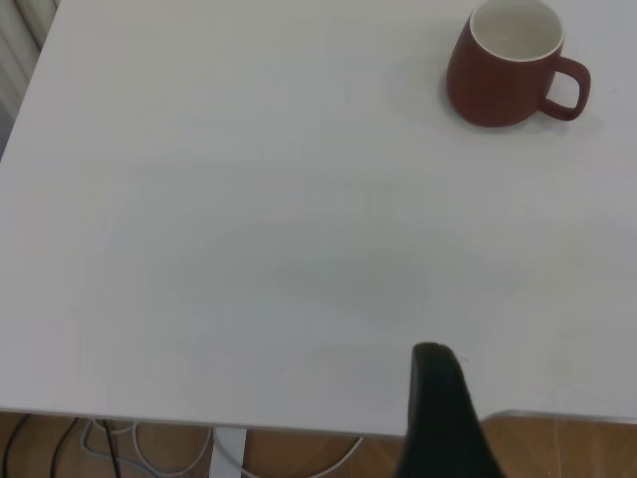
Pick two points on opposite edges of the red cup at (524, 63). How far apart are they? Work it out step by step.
Physical size ≈ 11.2 cm
Edges: (449, 63), (578, 63)
Size in the image = 578 - 449 = 129 px
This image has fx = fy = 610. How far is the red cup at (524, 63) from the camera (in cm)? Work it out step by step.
Distance from the camera = focal length · physical size / size in the image = 610 · 11.2 / 129 = 53.0 cm
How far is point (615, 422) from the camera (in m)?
0.122
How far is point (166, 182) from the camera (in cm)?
55.6
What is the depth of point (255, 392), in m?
0.470
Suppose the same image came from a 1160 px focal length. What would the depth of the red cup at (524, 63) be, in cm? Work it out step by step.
Distance from the camera = focal length · physical size / size in the image = 1160 · 11.2 / 129 = 100.7 cm
